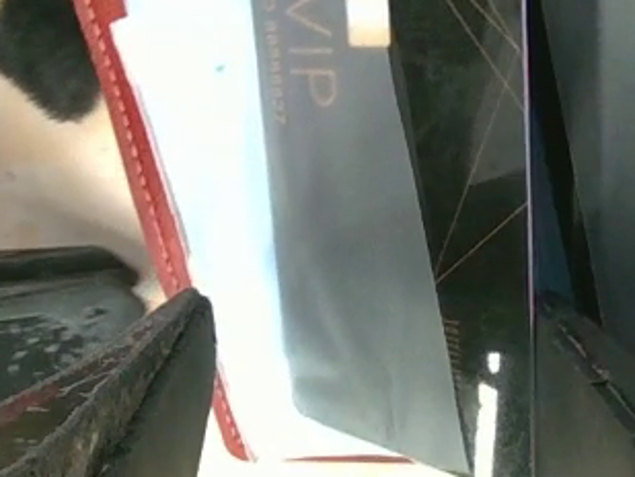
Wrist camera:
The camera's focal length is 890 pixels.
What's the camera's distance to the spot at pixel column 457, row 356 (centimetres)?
13.8
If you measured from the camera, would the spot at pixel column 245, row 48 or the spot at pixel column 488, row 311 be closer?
spot at pixel column 488, row 311
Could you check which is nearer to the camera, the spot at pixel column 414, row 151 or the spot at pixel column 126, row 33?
spot at pixel column 414, row 151
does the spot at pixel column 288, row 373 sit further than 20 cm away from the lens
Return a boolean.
False
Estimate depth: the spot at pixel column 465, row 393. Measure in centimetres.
13.8
